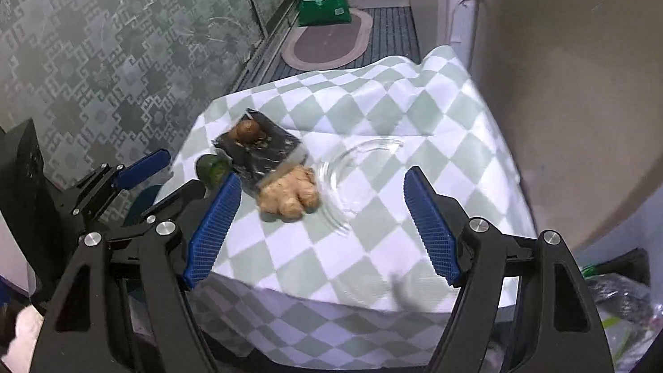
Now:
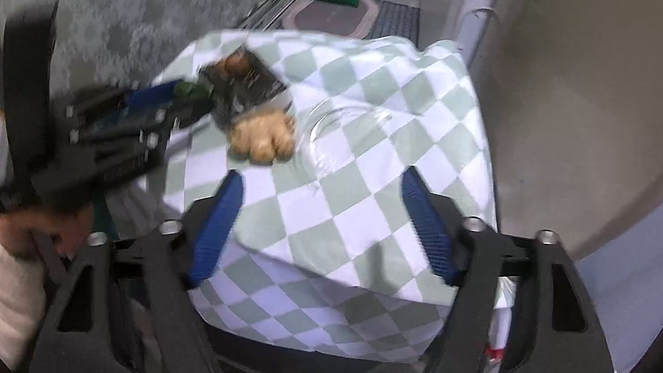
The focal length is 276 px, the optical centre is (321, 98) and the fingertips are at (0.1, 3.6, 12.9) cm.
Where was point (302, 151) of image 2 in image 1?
[328, 198]
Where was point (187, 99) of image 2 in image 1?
[212, 174]
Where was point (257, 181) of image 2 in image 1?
[292, 236]
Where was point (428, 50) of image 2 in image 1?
[425, 63]
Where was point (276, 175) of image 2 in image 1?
[308, 226]
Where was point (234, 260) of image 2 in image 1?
[288, 308]
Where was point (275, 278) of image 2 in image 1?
[327, 316]
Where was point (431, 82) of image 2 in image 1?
[433, 98]
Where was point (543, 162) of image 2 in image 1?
[559, 144]
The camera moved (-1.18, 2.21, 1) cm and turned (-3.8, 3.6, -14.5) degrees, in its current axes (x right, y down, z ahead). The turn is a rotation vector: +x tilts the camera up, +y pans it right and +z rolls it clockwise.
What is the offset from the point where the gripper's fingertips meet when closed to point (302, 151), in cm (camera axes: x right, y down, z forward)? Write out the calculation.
Same point in image 1: (328, 198)
Lens distortion: too large to triangulate
Depth ≈ 19.2 cm
Right of the camera = (x - centre x) * depth / focal length = (302 - 321) * 19.2 / 276 = -1.3 cm
Down from the camera = (y - centre y) * depth / focal length = (151 - 98) * 19.2 / 276 = 3.7 cm
Offset = (right, down, depth) - fingertips = (-1.3, 3.7, 19.2) - (0.1, 3.6, 12.9) = (-1.4, 0.1, 6.3) cm
Between the fingers? no
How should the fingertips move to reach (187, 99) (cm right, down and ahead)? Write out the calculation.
Same point in image 1: (212, 174)
Lens distortion: too large to triangulate
Depth ≈ 18.5 cm
Right of the camera ≈ -9.8 cm
Down from the camera ≈ 0.1 cm
Offset = (right, down, depth) - fingertips = (-9.8, 0.1, 18.5) - (0.1, 3.6, 12.9) = (-9.9, -3.5, 5.6) cm
Between the fingers? no
